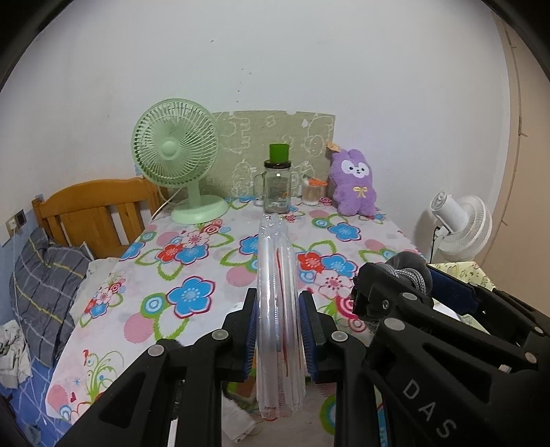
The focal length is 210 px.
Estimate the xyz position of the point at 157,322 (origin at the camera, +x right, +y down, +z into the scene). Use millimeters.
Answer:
(-181, 124, 266)

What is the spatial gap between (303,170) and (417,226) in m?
0.575

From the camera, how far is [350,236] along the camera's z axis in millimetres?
482

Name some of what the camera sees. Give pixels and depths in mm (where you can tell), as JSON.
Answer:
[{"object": "clear ribbed air-cushion pack", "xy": [279, 303]}, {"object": "purple plush rabbit", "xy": [354, 186], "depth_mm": 555}, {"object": "green fan", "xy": [179, 162], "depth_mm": 403}, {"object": "green lid", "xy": [279, 153], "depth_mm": 502}, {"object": "flowered table", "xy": [193, 261], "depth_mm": 394}, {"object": "small cotton-swab jar", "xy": [314, 193], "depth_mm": 609}]

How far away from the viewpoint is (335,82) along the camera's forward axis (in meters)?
0.499

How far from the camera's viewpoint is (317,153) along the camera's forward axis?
0.628 metres

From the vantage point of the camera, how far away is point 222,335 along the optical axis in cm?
7.2

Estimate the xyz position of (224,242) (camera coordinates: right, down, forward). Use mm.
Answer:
(-115, 4, 457)

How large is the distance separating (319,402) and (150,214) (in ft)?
2.553

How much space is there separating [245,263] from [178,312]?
6.19 inches

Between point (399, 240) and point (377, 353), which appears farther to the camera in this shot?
point (399, 240)

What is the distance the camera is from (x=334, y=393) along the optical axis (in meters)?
0.190

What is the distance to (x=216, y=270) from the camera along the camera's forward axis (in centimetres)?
37.5

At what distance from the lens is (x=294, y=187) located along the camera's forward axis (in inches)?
26.93

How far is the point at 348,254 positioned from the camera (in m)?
0.420

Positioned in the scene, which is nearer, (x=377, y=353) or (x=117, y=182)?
(x=377, y=353)

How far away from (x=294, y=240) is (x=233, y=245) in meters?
0.133

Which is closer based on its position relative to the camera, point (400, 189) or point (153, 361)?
point (153, 361)
